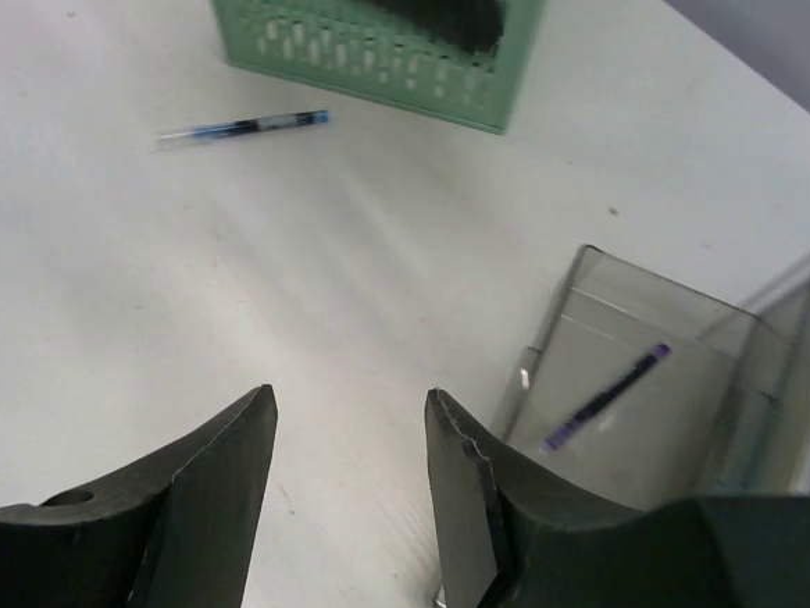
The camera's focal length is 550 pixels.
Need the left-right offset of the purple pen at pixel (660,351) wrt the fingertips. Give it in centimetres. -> right: 20.6 centimetres
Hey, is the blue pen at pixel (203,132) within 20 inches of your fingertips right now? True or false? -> true
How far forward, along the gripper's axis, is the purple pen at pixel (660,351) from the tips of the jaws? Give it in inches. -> 6.0 inches
